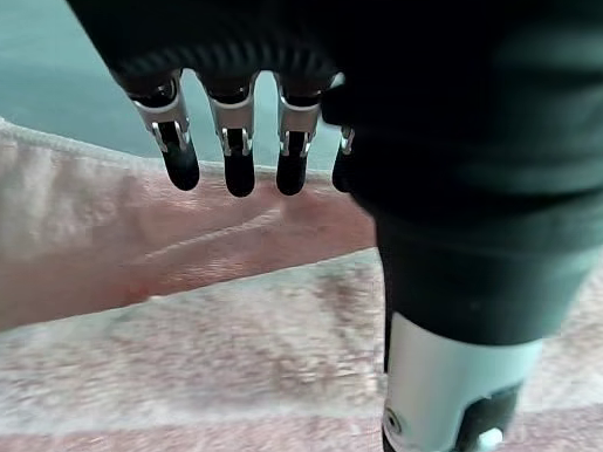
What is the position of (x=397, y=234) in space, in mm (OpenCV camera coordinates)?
(17, 2, 65)

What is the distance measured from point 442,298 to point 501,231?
0.015 meters

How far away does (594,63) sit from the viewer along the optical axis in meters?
0.045

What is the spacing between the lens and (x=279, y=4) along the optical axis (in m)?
0.065

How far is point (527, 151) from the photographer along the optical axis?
0.048m

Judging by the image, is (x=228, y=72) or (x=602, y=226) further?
(x=228, y=72)

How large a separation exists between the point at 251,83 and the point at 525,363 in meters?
0.113

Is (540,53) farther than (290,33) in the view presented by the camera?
No

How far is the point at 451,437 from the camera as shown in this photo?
7.6 centimetres

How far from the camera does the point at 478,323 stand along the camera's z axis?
61 mm

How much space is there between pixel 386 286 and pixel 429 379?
2.1 centimetres

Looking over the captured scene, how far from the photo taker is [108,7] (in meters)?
0.072

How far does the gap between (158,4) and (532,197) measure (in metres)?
0.070

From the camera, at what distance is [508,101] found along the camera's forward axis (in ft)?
0.150

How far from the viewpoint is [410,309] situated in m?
0.070

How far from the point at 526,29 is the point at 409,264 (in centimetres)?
3.5

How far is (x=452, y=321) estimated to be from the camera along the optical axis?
63 millimetres

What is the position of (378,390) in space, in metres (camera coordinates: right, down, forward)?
(0.024, 0.052, 0.112)

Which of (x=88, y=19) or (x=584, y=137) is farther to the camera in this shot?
(x=88, y=19)

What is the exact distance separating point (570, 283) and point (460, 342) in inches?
0.81

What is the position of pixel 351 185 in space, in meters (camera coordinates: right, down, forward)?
(0.010, -0.008, 0.071)
